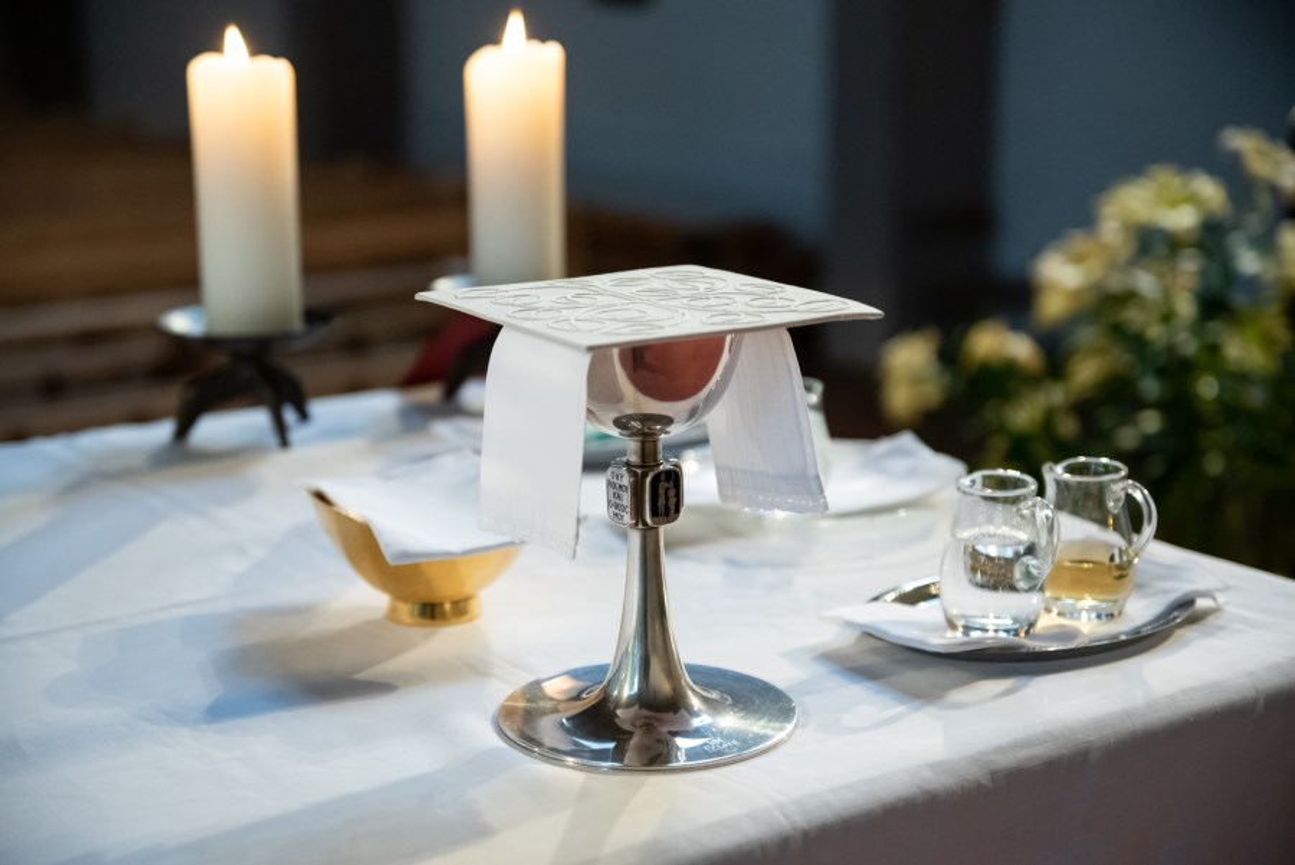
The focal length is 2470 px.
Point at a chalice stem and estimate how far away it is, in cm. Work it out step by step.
Position in the image: (648, 638)
Edges: (641, 528), (652, 714)
Size in pixels = √((652 - 641)² + (714 - 528)²) = 186 px
Actual size ≈ 8.5 cm
Distance from the camera = focal length · actual size / size in pixels = 2470 · 8.5 / 186 = 112.9 cm
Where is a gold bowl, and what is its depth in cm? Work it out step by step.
Position in the image: (417, 577)
Edges: (311, 501), (479, 602)
Size in pixels = √((479 - 311)² + (602 - 501)²) = 196 px
Actual size ≈ 10.1 cm
Distance from the camera = focal length · actual size / size in pixels = 2470 · 10.1 / 196 = 127.3 cm
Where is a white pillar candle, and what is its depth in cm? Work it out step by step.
Position in the image: (245, 189)
Edges: (236, 28), (253, 333)
Size in pixels = √((253 - 236)² + (333 - 28)²) = 305 px
Actual size ≈ 20.9 cm
Distance from the camera = focal length · actual size / size in pixels = 2470 · 20.9 / 305 = 169.3 cm
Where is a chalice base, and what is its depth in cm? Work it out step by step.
Position in the image: (639, 730)
Edges: (495, 724), (794, 721)
Size in pixels = √((794 - 495)² + (724 - 721)²) = 299 px
Actual size ≈ 13.6 cm
Distance from the camera = focal length · actual size / size in pixels = 2470 · 13.6 / 299 = 112.3 cm
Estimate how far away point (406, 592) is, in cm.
127.6
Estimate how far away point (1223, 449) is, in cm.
211.0
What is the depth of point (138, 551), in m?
1.444
